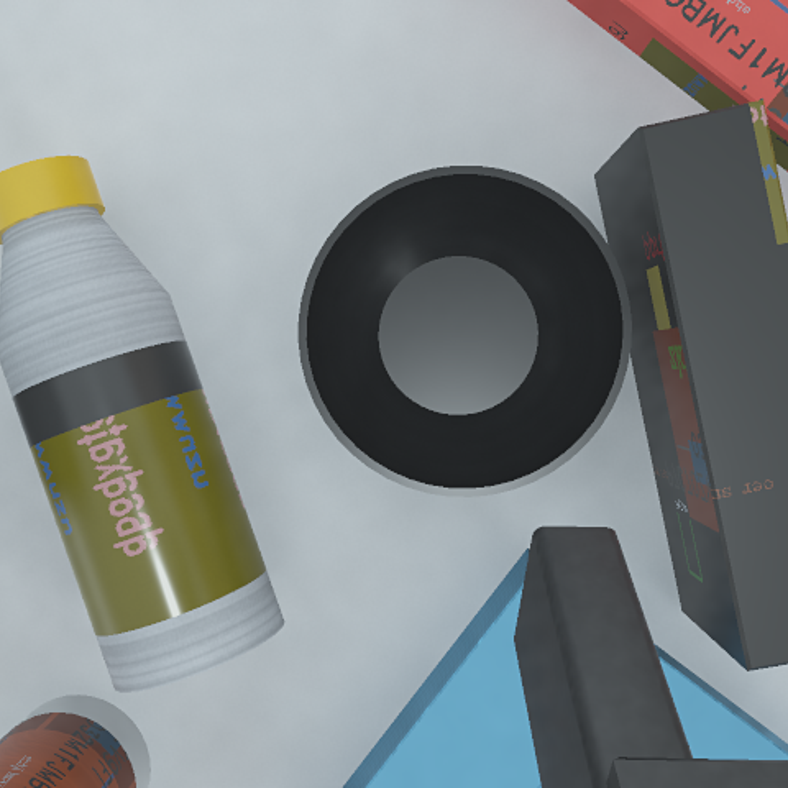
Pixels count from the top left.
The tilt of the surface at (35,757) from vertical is 0°.
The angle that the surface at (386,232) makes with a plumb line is 34°.
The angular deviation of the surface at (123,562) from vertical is 82°.
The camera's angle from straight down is 2°.
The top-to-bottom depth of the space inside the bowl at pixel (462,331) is 28 mm.
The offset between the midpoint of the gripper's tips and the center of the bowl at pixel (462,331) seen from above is 48 mm.
